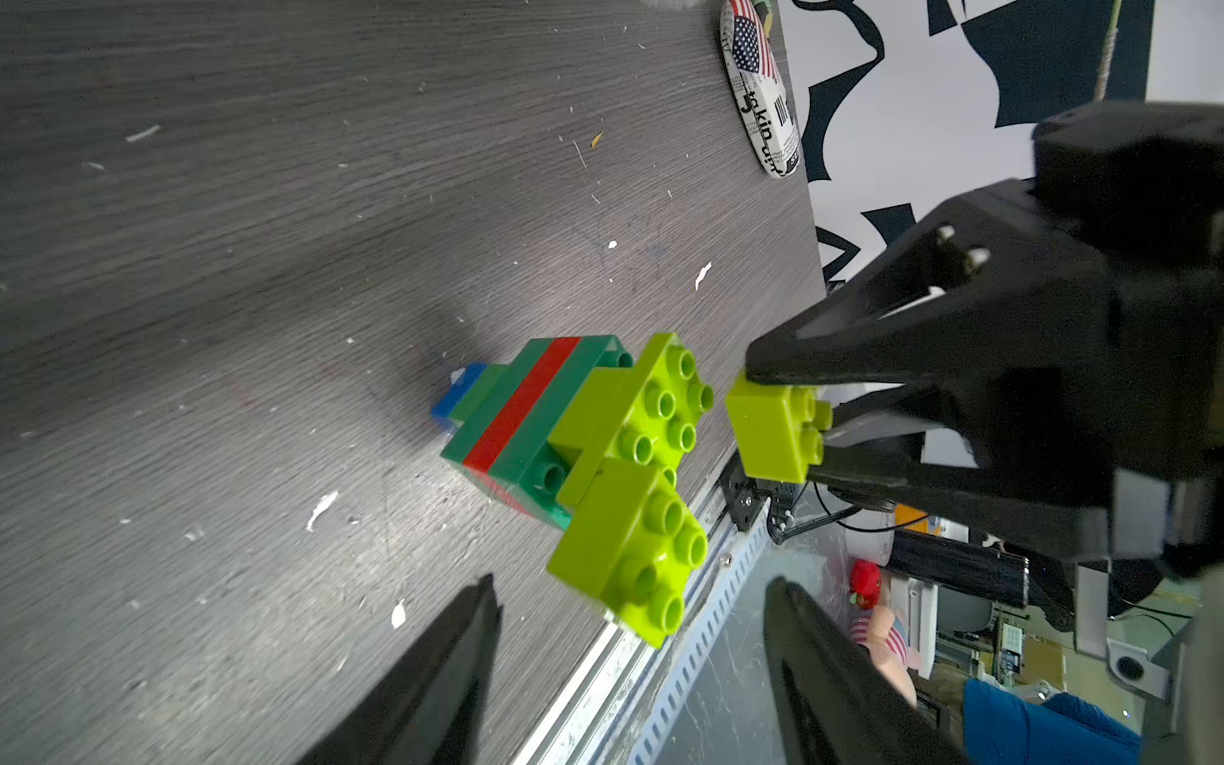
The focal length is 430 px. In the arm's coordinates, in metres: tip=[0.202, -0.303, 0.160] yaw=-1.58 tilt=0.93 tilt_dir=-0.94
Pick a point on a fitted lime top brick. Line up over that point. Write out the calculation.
Fitted lime top brick: at (630, 556)
Going straight down, the gripper lands at: (623, 610)
Offset right in the picture ≈ 0.002 m
Offset up in the picture ≈ 0.010 m
Picture right, in the arm's axes = (cos(yaw), sin(yaw)) = (cos(-1.58), sin(-1.58)) = (-0.009, -1.000)
Picture up, in the arm's axes = (-sin(yaw), cos(yaw)) = (1.000, -0.009)
Move = offset right × picture right + offset up × picture up = 0.002 × (-0.009, -1.000) + 0.010 × (1.000, -0.009) = (0.010, -0.002) m
Goal = tip + move = (0.202, -0.303) + (0.010, -0.002) = (0.212, -0.305) m
Length of the move = √(0.010² + (-0.002)²) = 0.010 m
Lined up already (within 0.02 m)? 0.010 < 0.02, so yes
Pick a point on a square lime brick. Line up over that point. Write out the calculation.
Square lime brick: at (773, 424)
Going straight down, the gripper lands at: (623, 610)
Offset right in the picture ≈ 0.054 m
Offset up in the picture ≈ 0.035 m
Picture right, in the arm's axes = (cos(yaw), sin(yaw)) = (cos(-1.58), sin(-1.58)) = (-0.009, -1.000)
Picture up, in the arm's axes = (-sin(yaw), cos(yaw)) = (1.000, -0.009)
Move = offset right × picture right + offset up × picture up = 0.054 × (-0.009, -1.000) + 0.035 × (1.000, -0.009) = (0.035, -0.054) m
Goal = tip + move = (0.202, -0.303) + (0.035, -0.054) = (0.237, -0.357) m
Length of the move = √(0.035² + (-0.054)²) = 0.064 m
Lined up already (within 0.02 m)? 0.064 ≥ 0.02, so no
